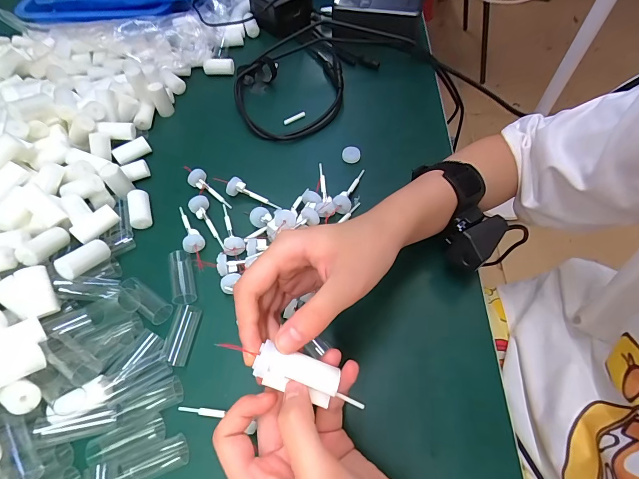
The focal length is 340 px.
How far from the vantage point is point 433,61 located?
1.639 ft

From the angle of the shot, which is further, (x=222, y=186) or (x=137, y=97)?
(x=137, y=97)

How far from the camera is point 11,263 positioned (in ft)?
0.964

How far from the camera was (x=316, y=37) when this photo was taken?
0.520 meters

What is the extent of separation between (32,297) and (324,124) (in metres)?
0.347

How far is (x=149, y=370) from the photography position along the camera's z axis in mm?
280

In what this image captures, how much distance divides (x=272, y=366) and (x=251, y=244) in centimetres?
16.2

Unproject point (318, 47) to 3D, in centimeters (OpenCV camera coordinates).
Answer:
(-0.1, -28.3, 50.6)

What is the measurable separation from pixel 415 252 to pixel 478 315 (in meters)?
0.075

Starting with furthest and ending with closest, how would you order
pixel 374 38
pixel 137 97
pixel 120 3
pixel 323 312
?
pixel 120 3, pixel 374 38, pixel 137 97, pixel 323 312

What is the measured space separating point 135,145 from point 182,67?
0.476 feet

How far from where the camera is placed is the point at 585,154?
0.278 metres

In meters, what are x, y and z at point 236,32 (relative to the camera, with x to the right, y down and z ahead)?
(-0.126, -0.314, 0.520)

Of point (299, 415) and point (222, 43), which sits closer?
point (299, 415)

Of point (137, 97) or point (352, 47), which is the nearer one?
point (137, 97)

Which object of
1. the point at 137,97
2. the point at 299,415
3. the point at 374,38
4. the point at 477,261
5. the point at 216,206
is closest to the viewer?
the point at 299,415

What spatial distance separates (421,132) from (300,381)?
35.9 centimetres

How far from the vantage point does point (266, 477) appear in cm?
18.3

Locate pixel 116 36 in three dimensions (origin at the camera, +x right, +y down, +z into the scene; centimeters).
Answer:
(-28.3, -28.2, 47.6)

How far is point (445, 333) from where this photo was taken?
29.3 centimetres

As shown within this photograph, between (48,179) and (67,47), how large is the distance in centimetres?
27.2

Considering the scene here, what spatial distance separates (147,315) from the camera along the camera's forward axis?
1.003 feet

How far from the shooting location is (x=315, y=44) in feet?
1.642
